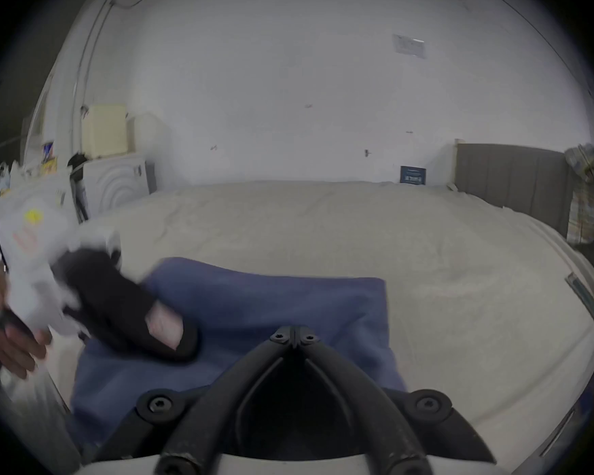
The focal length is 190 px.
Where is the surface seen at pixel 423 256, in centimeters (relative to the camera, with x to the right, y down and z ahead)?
(19.2, 2.8, 25.2)

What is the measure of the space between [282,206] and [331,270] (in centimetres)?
30.6

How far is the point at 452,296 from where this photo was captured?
0.17 metres

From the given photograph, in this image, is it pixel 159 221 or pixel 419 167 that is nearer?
pixel 159 221

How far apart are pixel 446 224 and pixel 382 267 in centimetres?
27.5

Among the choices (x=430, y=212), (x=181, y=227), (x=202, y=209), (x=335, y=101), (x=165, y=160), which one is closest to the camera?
(x=181, y=227)

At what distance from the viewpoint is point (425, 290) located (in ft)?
0.61

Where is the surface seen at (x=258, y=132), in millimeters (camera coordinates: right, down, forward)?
(-236, -650, 1064)

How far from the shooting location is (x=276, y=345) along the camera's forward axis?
83mm

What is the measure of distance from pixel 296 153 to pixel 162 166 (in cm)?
108.3

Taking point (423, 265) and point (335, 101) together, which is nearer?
point (423, 265)

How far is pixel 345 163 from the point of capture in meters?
1.06

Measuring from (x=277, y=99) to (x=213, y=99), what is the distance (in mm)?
456

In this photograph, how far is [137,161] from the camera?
1.03m

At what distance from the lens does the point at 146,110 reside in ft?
3.47

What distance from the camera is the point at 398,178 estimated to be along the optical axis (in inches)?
40.90

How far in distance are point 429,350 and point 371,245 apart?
0.19m

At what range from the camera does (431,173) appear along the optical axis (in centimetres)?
97.9

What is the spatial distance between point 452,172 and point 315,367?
4.467ft

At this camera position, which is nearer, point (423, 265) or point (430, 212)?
point (423, 265)

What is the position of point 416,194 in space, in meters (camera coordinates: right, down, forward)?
(0.491, -0.180, 0.686)

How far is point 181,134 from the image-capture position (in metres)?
1.12

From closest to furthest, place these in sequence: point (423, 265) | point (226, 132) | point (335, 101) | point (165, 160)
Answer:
point (423, 265) → point (335, 101) → point (226, 132) → point (165, 160)
